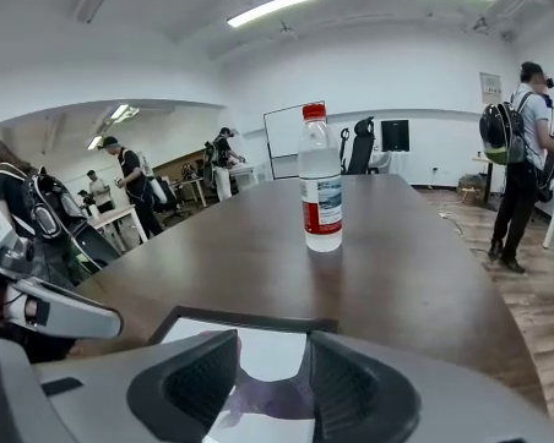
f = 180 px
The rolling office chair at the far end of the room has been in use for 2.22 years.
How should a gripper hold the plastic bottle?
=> Gently around its sides, without squeezing hard.
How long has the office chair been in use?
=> 2.22 years.
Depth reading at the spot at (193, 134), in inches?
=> 160.7 inches
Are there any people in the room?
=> Yes, several people.
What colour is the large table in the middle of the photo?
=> The large table is dark brown.
